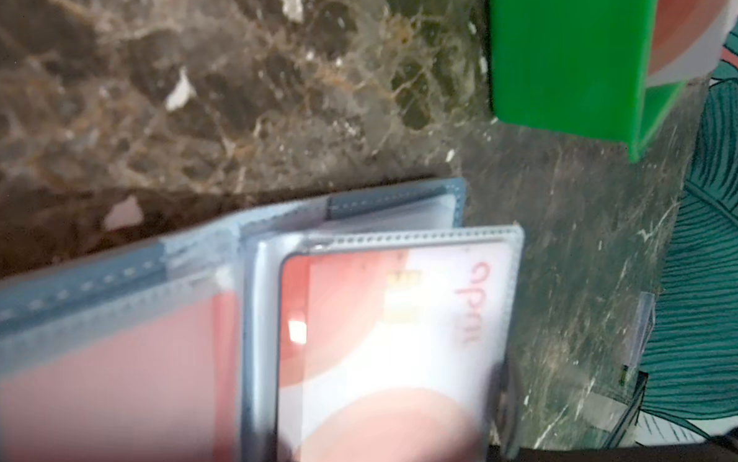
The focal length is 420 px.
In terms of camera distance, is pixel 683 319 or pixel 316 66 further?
pixel 683 319

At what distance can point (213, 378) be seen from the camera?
74 millimetres

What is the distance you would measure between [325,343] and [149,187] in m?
0.05

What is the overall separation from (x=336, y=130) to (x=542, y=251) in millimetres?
155

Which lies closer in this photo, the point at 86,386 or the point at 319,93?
the point at 86,386

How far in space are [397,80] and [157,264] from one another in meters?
0.07

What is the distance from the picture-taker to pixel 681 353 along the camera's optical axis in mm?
627

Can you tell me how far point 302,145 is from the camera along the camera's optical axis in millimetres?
86

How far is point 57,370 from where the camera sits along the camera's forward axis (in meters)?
0.05

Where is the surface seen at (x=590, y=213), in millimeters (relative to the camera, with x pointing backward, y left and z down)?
(-270, -120, -8)

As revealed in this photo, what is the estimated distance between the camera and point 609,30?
114mm

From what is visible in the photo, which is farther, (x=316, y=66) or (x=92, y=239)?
(x=316, y=66)

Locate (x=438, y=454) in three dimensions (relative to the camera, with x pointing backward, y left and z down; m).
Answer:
(-0.108, -0.016, 0.052)

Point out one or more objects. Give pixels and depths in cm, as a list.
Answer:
- white credit card (380, 380): 9.5 cm

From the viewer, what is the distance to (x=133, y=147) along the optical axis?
58 millimetres

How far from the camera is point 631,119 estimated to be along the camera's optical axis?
0.12m

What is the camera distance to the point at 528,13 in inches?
4.93
